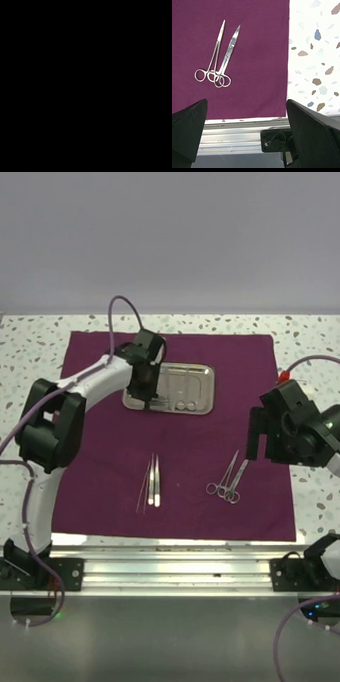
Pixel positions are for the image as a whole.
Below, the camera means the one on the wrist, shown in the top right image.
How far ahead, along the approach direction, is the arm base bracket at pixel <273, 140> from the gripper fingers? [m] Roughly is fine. Ignoring sideways offset, the arm base bracket at pixel <273, 140> is ahead of the fingertips along the tool axis by 0.04 m.
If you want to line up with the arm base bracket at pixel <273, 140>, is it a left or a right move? Relative to my fingers, the arm base bracket at pixel <273, 140> is on my right.
